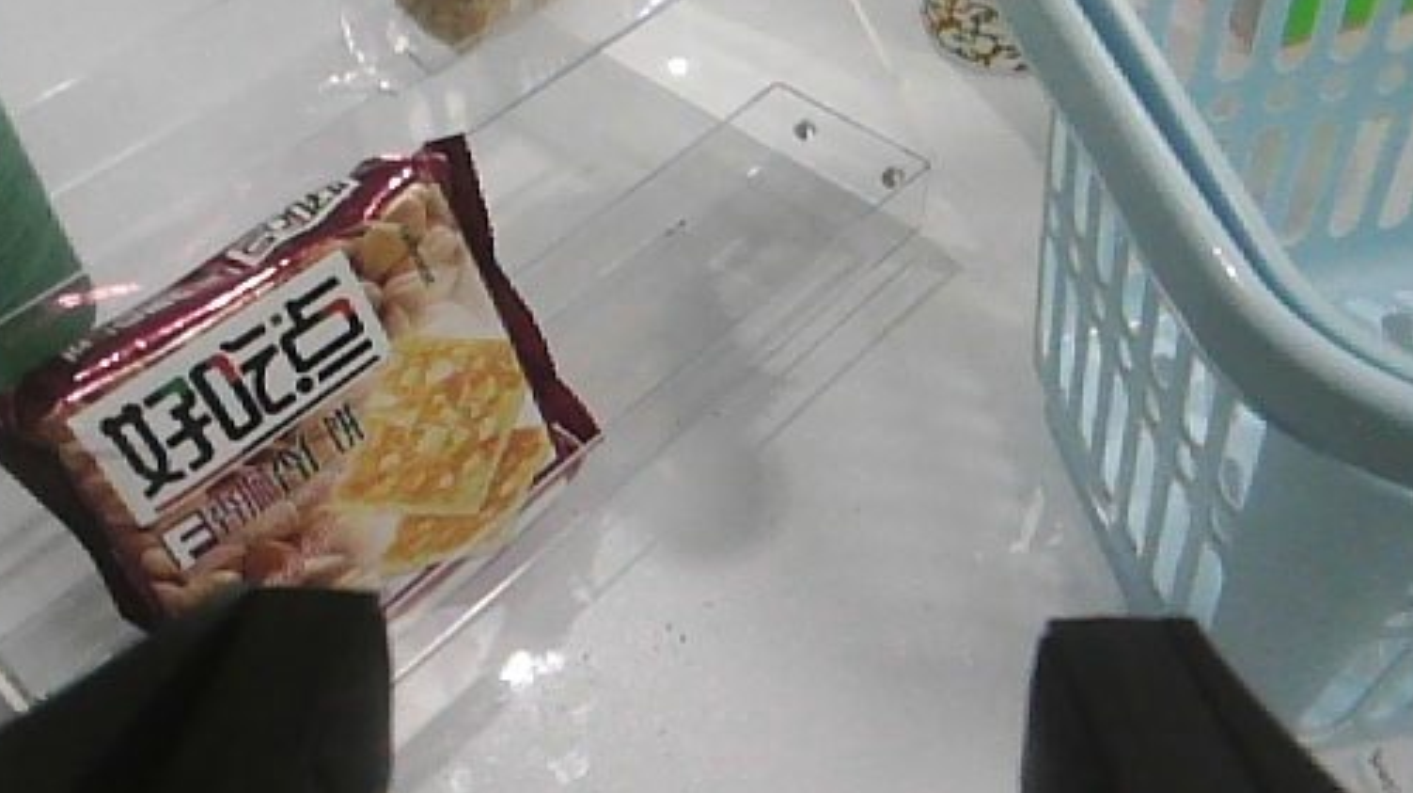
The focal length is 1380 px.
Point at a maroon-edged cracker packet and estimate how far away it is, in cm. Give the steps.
Location: (339, 410)
Endpoints: (88, 547), (523, 303)
Size in the image = √((523 − 88)² + (547 − 303)²) = 499 px
True size ≈ 13.9 cm
Depth = focal length × true size ÷ size in the image = 1380 × 13.9 ÷ 499 = 38.4 cm
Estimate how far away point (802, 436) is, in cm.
47.9
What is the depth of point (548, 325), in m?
0.517
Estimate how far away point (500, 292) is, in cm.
41.7
